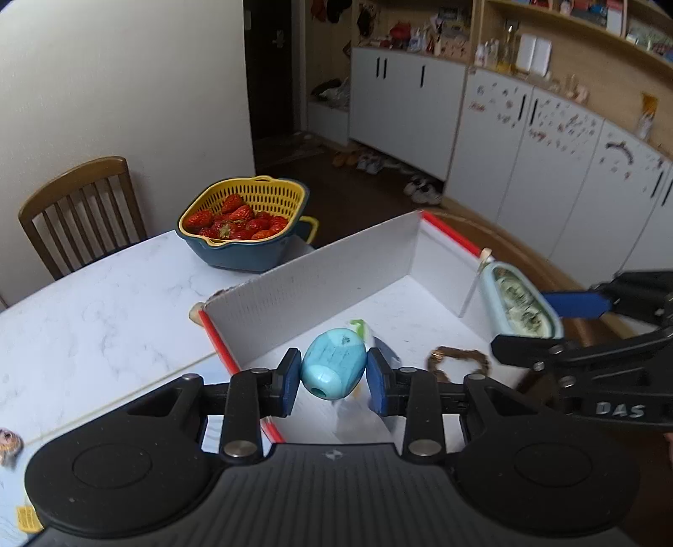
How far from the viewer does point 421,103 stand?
172.9 centimetres

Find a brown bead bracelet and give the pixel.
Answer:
[457,361]

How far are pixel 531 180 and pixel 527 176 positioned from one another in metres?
0.03

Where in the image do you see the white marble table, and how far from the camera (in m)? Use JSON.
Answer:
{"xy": [97, 311], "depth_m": 0.371}

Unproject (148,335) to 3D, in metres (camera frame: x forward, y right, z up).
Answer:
(0.351, -0.238, -0.072)

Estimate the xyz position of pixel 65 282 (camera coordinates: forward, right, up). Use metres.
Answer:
(0.408, -0.473, -0.004)

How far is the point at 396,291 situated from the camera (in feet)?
1.36

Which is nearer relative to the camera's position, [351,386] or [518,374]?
[351,386]

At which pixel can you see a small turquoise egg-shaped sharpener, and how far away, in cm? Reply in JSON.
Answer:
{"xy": [335, 367], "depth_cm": 13.6}

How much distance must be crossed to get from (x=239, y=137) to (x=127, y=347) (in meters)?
1.05

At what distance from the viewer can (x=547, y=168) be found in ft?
4.18

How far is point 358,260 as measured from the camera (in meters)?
0.35

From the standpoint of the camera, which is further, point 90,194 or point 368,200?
point 368,200

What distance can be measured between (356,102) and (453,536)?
2566 mm

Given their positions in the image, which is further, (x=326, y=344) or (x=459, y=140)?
(x=459, y=140)

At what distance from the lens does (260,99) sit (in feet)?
8.22

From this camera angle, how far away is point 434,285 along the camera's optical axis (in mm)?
400

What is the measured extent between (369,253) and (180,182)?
41.11 inches

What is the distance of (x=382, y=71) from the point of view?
1821mm

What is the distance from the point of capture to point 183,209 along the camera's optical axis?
3.841 ft

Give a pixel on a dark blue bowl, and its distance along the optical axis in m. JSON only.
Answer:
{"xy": [247, 222], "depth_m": 0.423}
